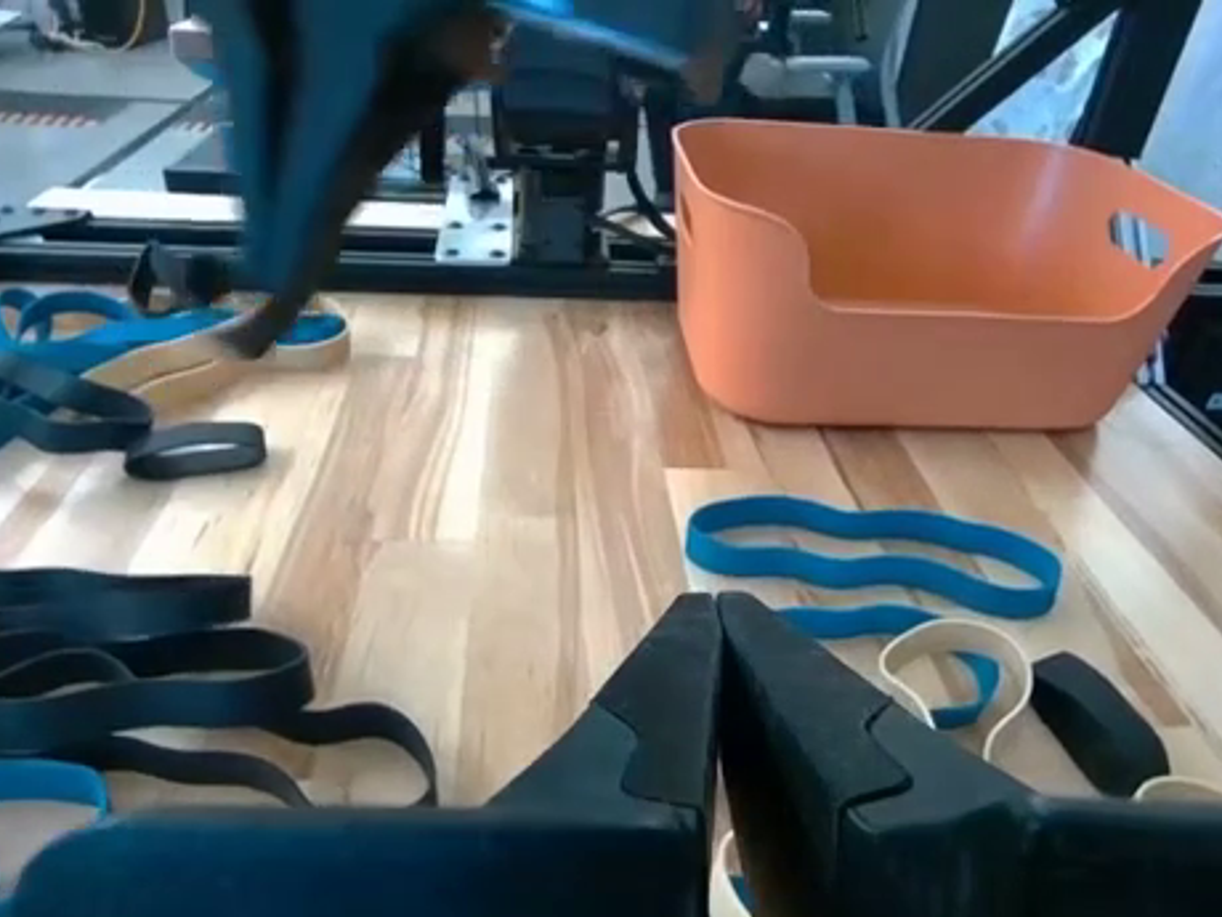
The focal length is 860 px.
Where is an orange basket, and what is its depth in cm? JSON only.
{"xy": [931, 267], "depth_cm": 57.9}
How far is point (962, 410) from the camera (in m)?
0.46
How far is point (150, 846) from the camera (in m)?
0.04
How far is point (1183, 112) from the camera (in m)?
2.38
